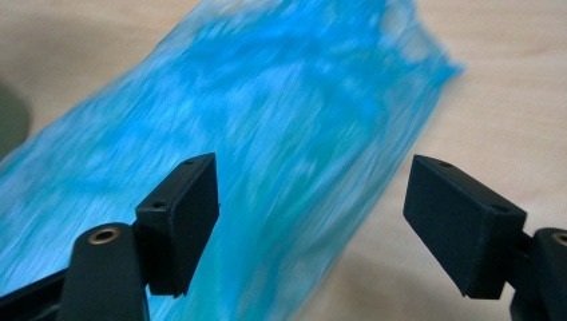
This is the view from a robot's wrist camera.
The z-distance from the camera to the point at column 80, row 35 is 296 millimeters.
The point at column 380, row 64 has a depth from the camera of 193 millimeters.
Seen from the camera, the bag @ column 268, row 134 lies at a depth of 182 millimeters.
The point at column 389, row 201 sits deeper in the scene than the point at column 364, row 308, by 22 millimeters.
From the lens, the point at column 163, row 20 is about 278 millimeters away.
